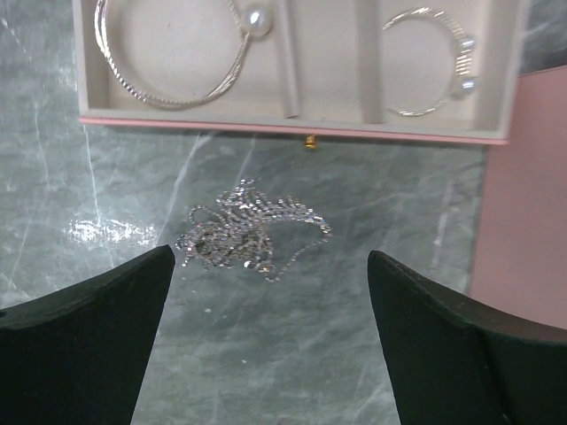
What's the camera's distance to the pearl located at (256, 19)?
=> 17.3 centimetres.
Which is the closer of the two, the surface at (188, 188) or the beige tray located at (291, 129)?
=> The beige tray located at (291, 129).
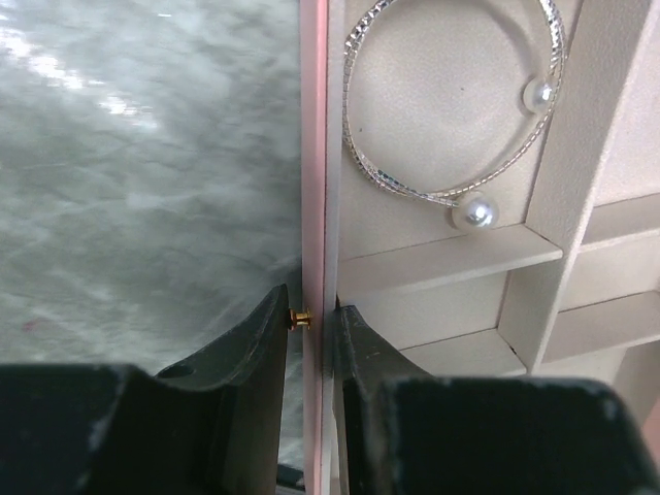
What's the camera's distance to the surface at (287, 35)?
=> 11.8 centimetres.
Which is the closer of the two, the surface at (441, 462) or the surface at (311, 54)?
=> The surface at (441, 462).
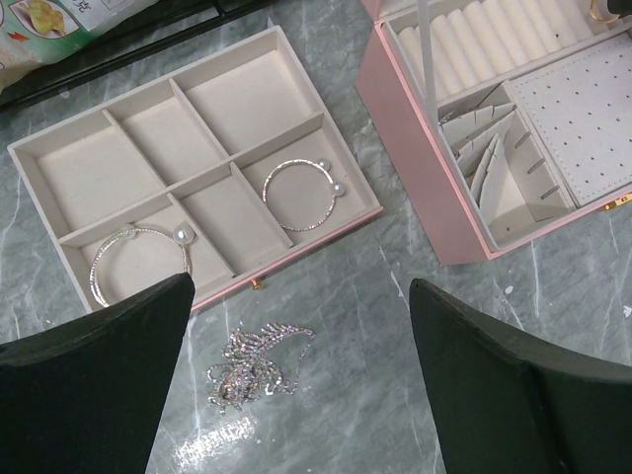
What's the camera's distance to the beige compartment tray located at (193, 178)?
=> 28.1 centimetres.
Which is the closer of the two, the surface at (26, 432) or the surface at (146, 219)?
=> The surface at (26, 432).
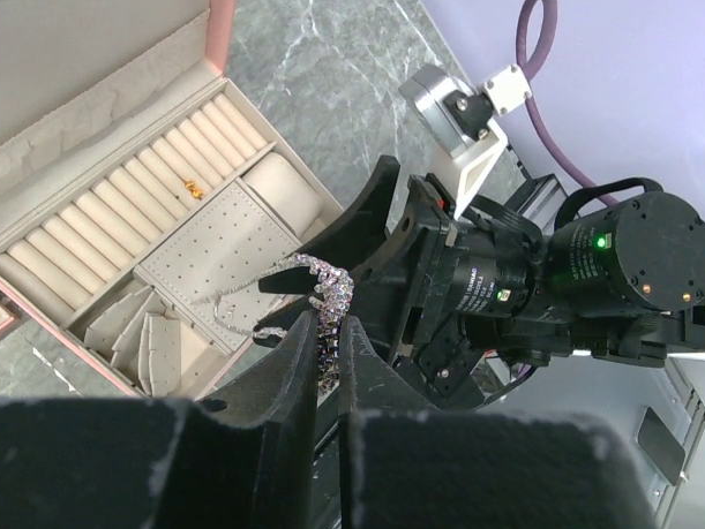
What's the camera's distance to the surface at (122, 331)?
=> 33.0 centimetres.
Which is the closer of the two, the surface at (369, 159) or the surface at (392, 175)?
=> The surface at (392, 175).
